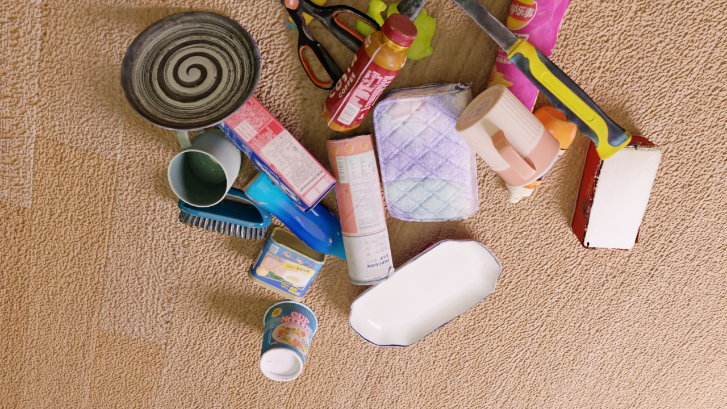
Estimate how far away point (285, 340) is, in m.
0.833
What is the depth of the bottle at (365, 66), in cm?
66.7
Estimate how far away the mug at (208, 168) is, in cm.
73.4
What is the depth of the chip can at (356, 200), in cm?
75.9
